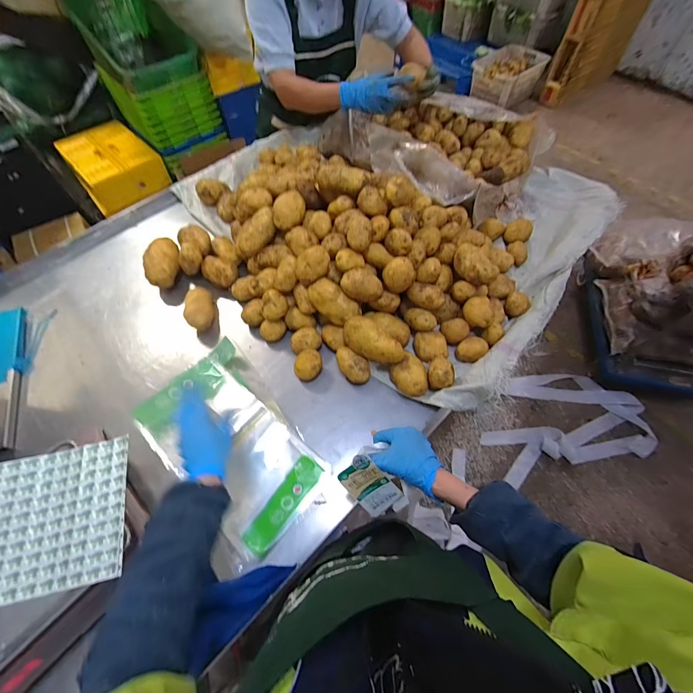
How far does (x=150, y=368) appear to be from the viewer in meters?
0.78

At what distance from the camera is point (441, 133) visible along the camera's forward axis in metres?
1.03

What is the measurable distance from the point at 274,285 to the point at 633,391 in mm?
1613

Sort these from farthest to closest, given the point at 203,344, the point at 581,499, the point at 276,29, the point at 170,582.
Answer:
the point at 581,499
the point at 276,29
the point at 203,344
the point at 170,582

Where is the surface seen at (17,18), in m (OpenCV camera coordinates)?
(-1.534, -1.532, 1.512)

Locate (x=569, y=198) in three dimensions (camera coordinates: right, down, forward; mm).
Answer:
(652, -433, 946)

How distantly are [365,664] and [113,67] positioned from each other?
2.28 m

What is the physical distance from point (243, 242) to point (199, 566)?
66.9 centimetres

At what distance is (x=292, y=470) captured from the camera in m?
0.64

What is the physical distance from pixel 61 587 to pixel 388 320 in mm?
712

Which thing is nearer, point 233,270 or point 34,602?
point 34,602

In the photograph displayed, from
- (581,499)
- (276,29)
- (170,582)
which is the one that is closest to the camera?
(170,582)

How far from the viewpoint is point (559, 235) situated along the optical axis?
0.85 m

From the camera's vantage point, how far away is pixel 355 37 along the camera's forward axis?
3.285 feet

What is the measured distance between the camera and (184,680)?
326 mm

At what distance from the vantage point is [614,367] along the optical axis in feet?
4.48

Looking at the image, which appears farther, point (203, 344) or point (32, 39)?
point (32, 39)

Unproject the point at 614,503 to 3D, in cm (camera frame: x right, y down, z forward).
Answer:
(105.7, 62.1, 128.1)

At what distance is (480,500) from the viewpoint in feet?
1.39

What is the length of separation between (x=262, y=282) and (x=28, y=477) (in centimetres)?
55.9

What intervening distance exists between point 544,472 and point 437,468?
1.12 m

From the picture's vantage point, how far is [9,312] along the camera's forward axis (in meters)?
0.85

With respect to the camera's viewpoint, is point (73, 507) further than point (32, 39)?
No
